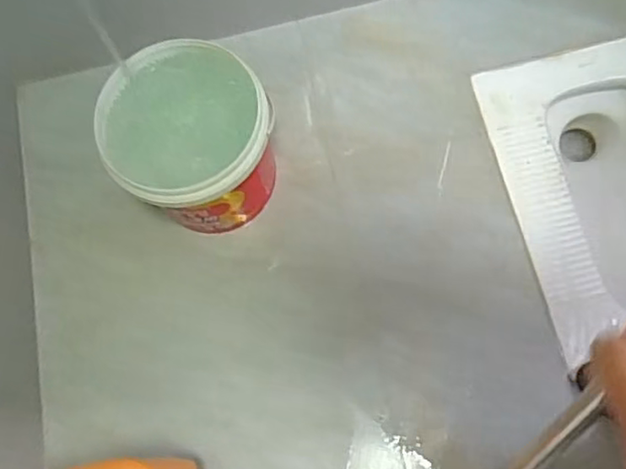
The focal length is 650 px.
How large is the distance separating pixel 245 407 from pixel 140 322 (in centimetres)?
25.7

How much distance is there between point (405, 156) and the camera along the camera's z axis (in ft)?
4.092

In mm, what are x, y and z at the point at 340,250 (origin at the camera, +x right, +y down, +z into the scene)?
(51, 29, 1210)

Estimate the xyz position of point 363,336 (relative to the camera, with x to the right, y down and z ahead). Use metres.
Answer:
(0.090, 0.182, 1.157)

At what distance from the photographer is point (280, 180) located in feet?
4.073

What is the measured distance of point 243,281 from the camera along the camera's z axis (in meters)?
1.210

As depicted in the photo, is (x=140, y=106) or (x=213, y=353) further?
(x=213, y=353)

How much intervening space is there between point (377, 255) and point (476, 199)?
0.702ft

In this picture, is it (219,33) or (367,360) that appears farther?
(219,33)

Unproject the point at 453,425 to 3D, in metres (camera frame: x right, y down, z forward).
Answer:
(0.237, 0.323, 1.091)

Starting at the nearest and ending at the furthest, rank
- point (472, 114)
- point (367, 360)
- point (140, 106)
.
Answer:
point (140, 106) < point (367, 360) < point (472, 114)

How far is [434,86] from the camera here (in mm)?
1279

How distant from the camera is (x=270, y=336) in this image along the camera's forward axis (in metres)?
1.159

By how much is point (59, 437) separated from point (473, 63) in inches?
41.68

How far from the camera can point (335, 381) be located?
1133 millimetres

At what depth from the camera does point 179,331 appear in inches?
46.36

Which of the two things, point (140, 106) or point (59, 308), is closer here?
point (140, 106)

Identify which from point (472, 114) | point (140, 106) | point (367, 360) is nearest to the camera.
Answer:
point (140, 106)

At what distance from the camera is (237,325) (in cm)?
117.3

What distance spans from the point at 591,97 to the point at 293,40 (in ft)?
2.008

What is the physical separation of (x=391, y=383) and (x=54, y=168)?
0.793 m

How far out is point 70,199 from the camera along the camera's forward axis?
1303 mm

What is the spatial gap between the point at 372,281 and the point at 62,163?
66.9cm
